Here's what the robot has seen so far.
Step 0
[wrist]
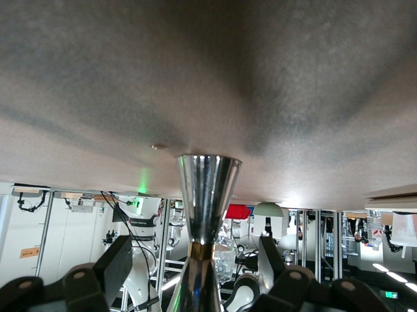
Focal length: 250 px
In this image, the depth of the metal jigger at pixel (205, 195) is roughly 14.3 cm.
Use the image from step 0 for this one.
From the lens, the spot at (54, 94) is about 7.0 cm away.
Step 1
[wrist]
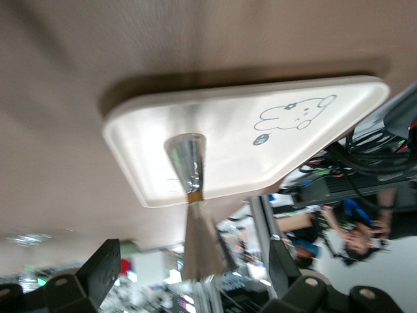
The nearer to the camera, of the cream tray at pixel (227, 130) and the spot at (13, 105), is the spot at (13, 105).
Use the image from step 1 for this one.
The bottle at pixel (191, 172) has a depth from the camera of 21.9 cm.
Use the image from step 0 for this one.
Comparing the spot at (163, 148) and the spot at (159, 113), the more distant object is the spot at (163, 148).
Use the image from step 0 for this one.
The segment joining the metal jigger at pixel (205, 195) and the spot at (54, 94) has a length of 9.2 cm.
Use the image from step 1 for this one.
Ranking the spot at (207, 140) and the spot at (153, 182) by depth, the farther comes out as the spot at (153, 182).
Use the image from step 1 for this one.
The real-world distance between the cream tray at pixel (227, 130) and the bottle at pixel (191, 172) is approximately 5.1 cm.
